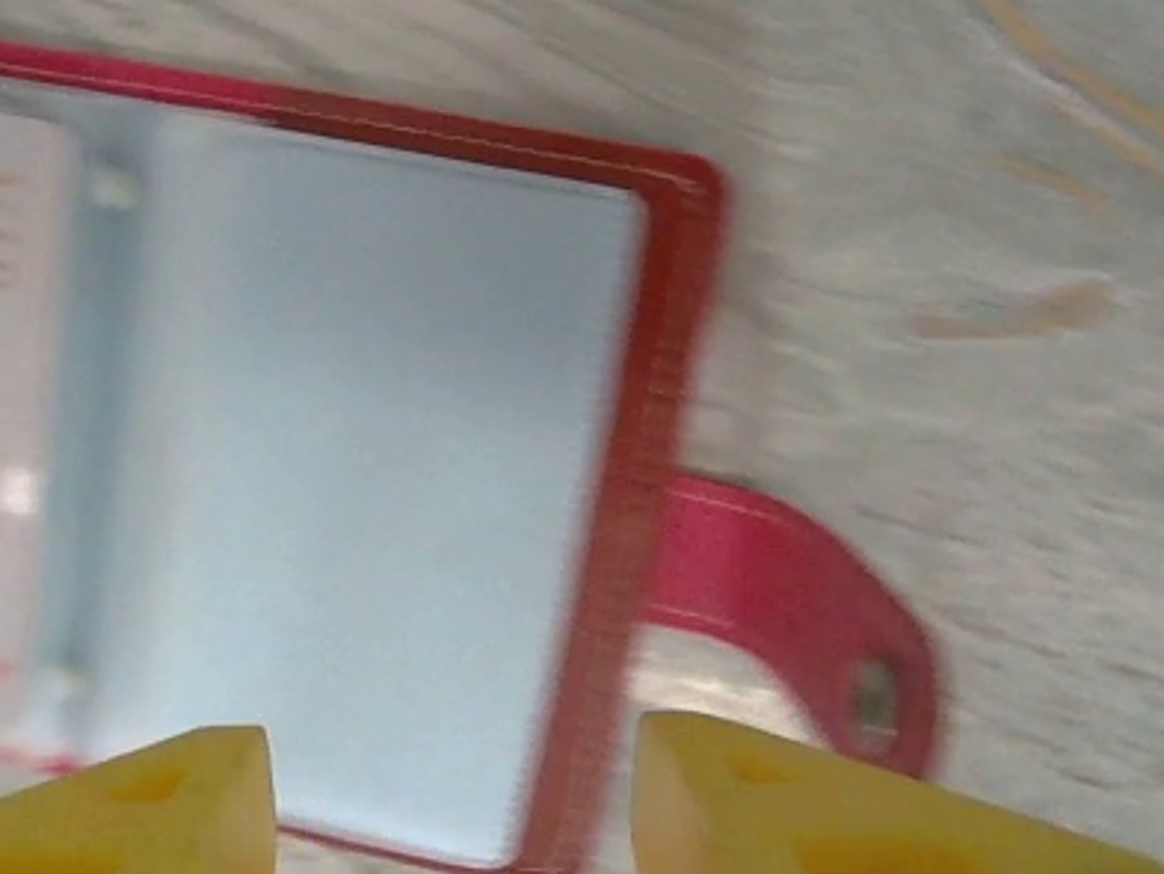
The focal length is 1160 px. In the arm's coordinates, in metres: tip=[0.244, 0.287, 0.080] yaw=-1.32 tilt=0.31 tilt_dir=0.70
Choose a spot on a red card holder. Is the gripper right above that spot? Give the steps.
Red card holder: pixel (679, 549)
Where the gripper would land: (512, 538)
Error right in the image ≈ 0.022 m
Error up in the image ≈ -0.004 m
Image right, in the arm's axes = (cos(yaw), sin(yaw)) = (cos(-1.32), sin(-1.32)) = (0.248, -0.969)
Image up, in the arm's axes = (-sin(yaw), cos(yaw)) = (0.969, 0.248)
Move = error right · image right + error up · image up = 0.022 · (0.248, -0.969) + (-0.004) · (0.969, 0.248) = (0.002, -0.022) m
New position = tip + move = (0.244, 0.287) + (0.002, -0.022) = (0.246, 0.265) m
Distance to move = √(0.002² + (-0.022)²) = 0.022 m
Lined up (within 0.02 m)? 0.022 ≥ 0.02, so no
